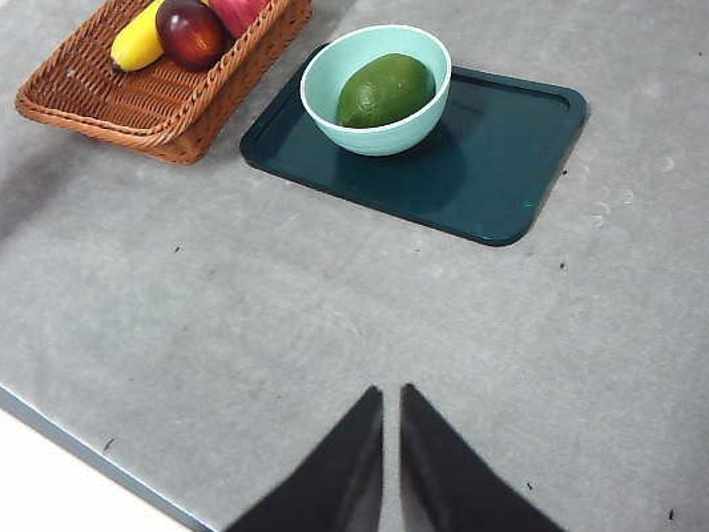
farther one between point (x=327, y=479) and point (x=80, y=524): Point (x=80, y=524)
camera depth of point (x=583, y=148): 458 mm
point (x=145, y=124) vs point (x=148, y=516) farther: Point (x=145, y=124)
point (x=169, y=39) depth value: 563 mm
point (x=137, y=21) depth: 588 mm
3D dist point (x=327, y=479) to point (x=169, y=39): 559 mm
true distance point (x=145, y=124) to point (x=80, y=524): 351 mm
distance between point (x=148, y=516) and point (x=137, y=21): 447 mm
